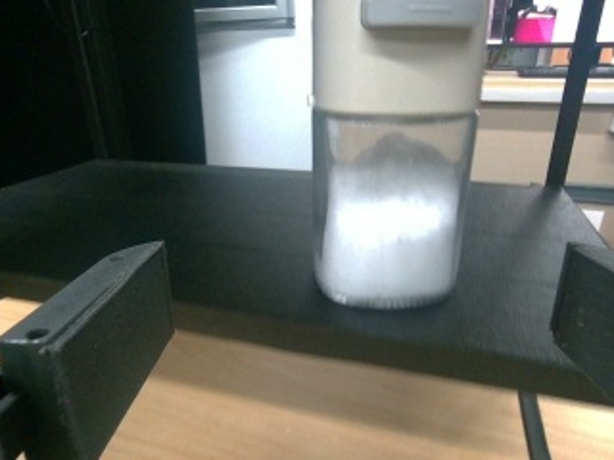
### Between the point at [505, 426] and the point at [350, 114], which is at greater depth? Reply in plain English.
I'd go with the point at [505, 426].

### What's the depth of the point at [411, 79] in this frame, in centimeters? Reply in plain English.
The camera is 14.4 cm from the point at [411, 79].

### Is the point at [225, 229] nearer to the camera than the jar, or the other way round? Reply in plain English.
The closer one is the jar.

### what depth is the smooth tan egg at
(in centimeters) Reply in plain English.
I can't answer that: there isn't a smooth tan egg in the photo.

